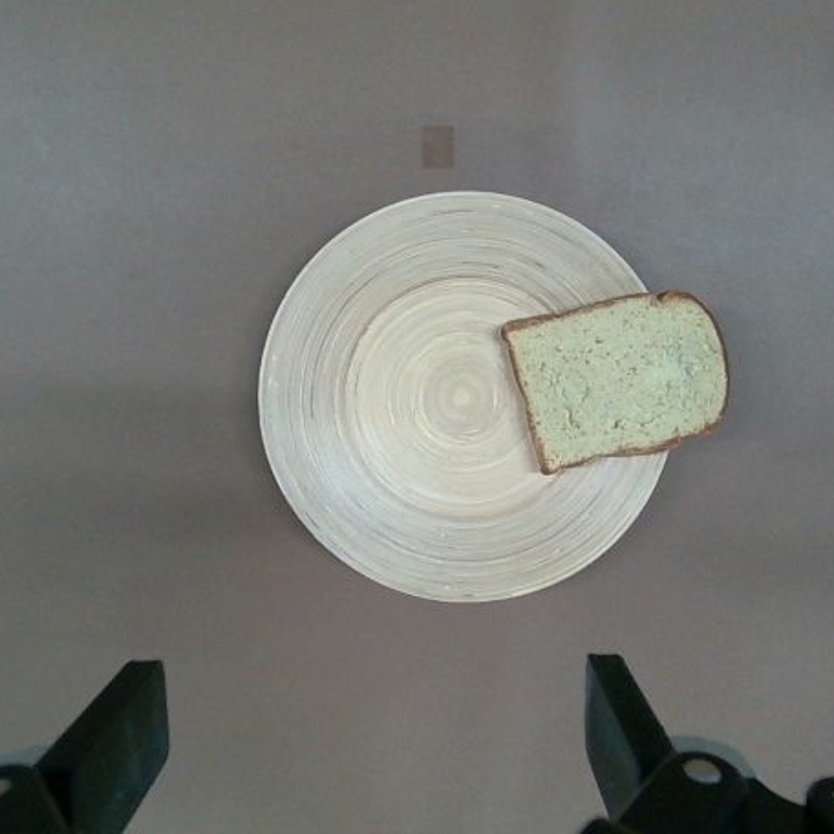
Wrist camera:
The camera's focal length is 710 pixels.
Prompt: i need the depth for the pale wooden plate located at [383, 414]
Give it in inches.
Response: 21.4

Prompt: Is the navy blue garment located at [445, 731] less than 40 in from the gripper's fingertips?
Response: not found

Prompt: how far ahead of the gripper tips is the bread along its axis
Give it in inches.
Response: 13.1

